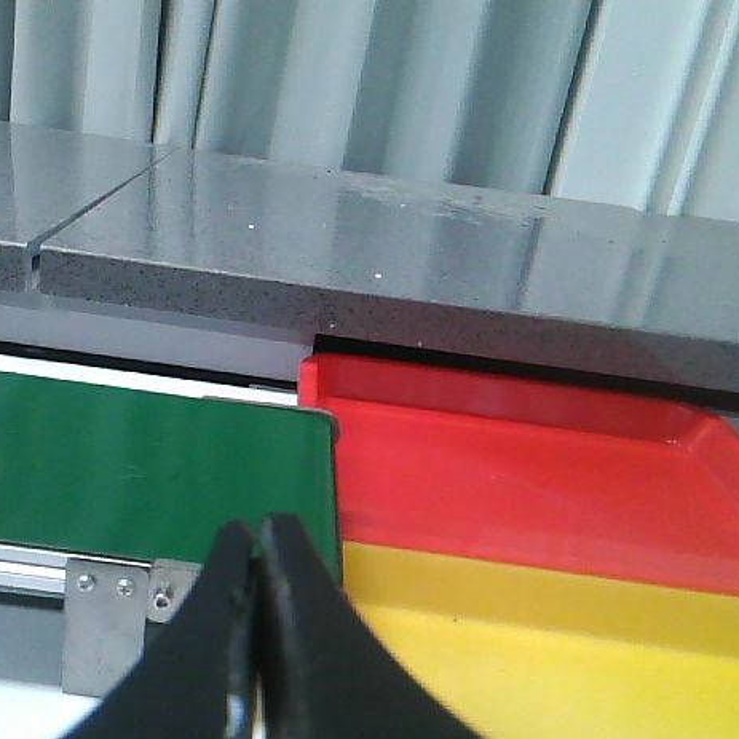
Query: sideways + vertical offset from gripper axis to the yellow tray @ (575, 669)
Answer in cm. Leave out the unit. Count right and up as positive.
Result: (14.7, -19.8)
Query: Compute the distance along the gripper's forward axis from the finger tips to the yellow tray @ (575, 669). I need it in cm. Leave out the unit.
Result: 20.6
